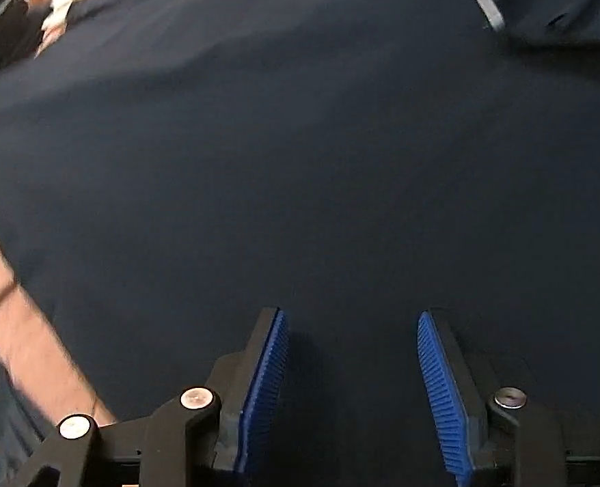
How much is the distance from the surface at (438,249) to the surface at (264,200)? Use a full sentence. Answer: The vector from the surface at (438,249) to the surface at (264,200) has a length of 5.7cm.
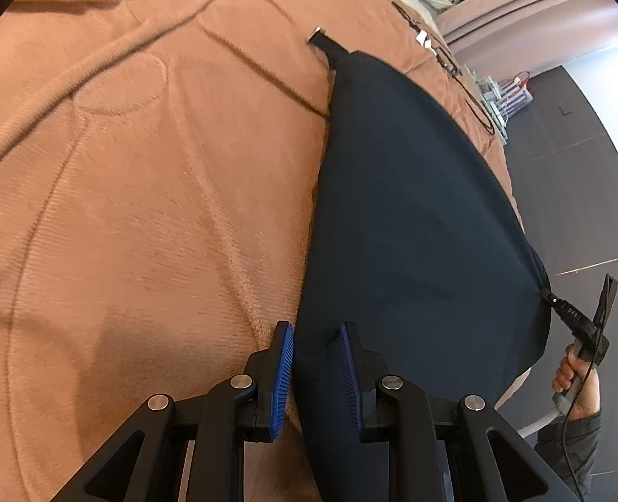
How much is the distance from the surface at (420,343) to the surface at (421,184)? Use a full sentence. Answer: The vector from the surface at (420,343) to the surface at (421,184) has a length of 11.4cm.
